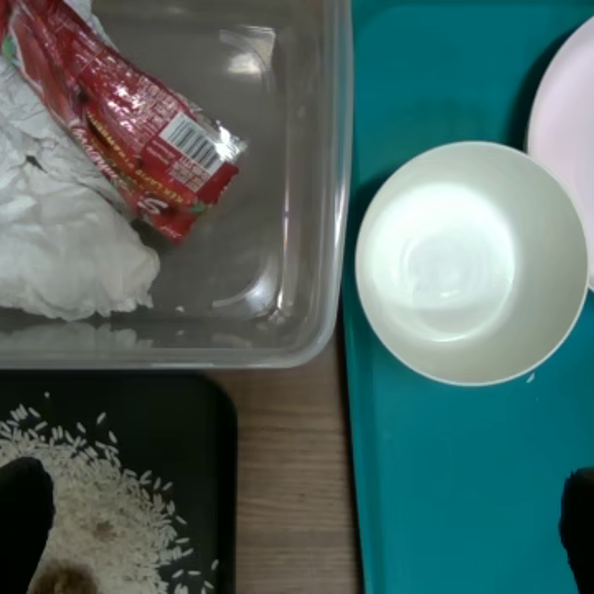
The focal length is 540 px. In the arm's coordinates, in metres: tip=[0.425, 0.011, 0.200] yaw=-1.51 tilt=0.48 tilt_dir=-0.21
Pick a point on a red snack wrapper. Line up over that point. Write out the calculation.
Red snack wrapper: at (165, 154)
Going straight down, the gripper lands at: (256, 363)
Error right in the image ≈ -0.047 m
Error up in the image ≈ 0.106 m
Image right, in the arm's axes = (cos(yaw), sin(yaw)) = (cos(-1.51), sin(-1.51)) = (0.061, -0.998)
Image up, in the arm's axes = (-sin(yaw), cos(yaw)) = (0.998, 0.061)
Move = error right · image right + error up · image up = -0.047 · (0.061, -0.998) + 0.106 · (0.998, 0.061) = (0.103, 0.053) m
Target = tip + move = (0.425, 0.011) + (0.103, 0.053) = (0.528, 0.064) m
Length of the move = √(0.103² + 0.053²) = 0.116 m
Already lined up (within 0.02 m)? 0.116 ≥ 0.02, so no
